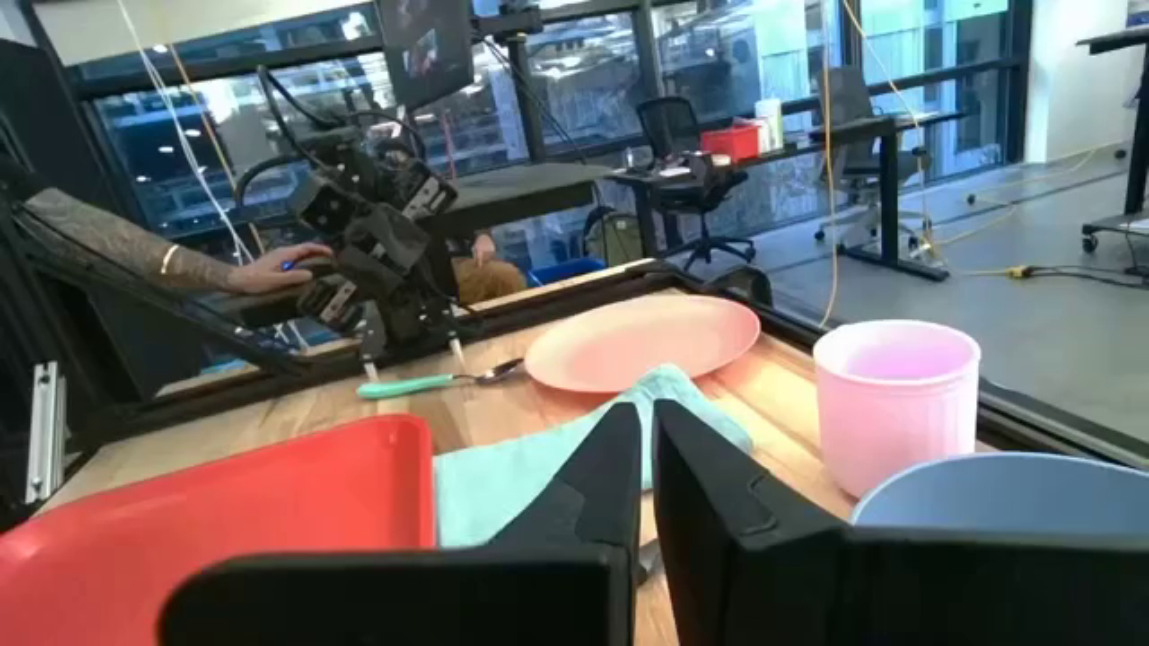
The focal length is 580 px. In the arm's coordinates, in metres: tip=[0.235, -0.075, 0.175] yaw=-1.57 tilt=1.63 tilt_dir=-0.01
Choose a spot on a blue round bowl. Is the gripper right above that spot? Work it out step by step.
Blue round bowl: at (988, 492)
Where the gripper would land: below the image
Error right in the image ≈ 0.149 m
Error up in the image ≈ 0.129 m
Image right, in the arm's axes = (cos(yaw), sin(yaw)) = (cos(-1.57), sin(-1.57)) = (0.001, -1.000)
Image up, in the arm's axes = (-sin(yaw), cos(yaw)) = (1.000, 0.001)
Move = error right × image right + error up × image up = 0.149 × (0.001, -1.000) + 0.129 × (1.000, 0.001) = (0.129, -0.149) m
Target = tip + move = (0.235, -0.075) + (0.129, -0.149) = (0.364, -0.224) m
Distance to move = √(0.129² + (-0.149)²) = 0.197 m
Lined up (within 0.02 m)? 0.197 ≥ 0.02, so no
